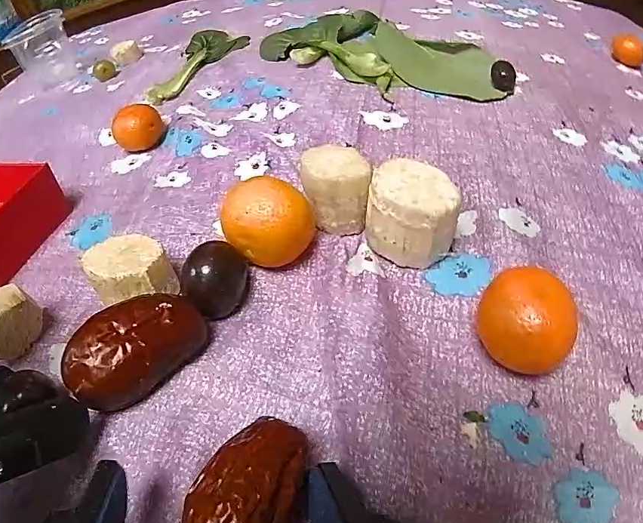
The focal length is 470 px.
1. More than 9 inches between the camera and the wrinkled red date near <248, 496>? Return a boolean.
False
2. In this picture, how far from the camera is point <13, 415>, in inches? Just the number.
4.1
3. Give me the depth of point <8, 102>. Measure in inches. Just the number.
17.6
